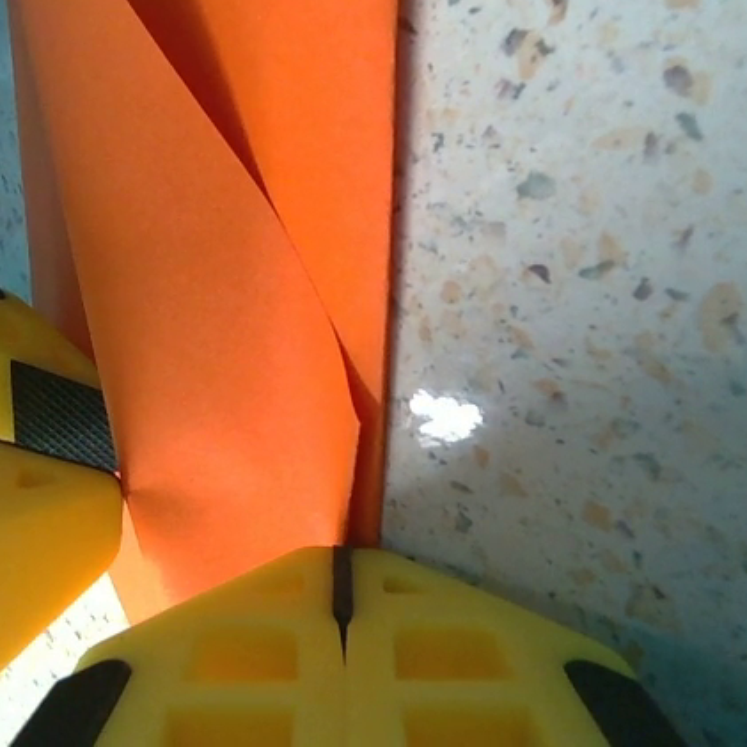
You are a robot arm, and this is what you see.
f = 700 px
Is it an upward or downward move in the gripper's image to point at the orange paper at (201, 36)?
=> up
need to line the fingers up with the orange paper at (201, 36), which way, left or right?
=> left
remaining fingertip advance to the orange paper at (201, 36) in metres?
=> 0.026
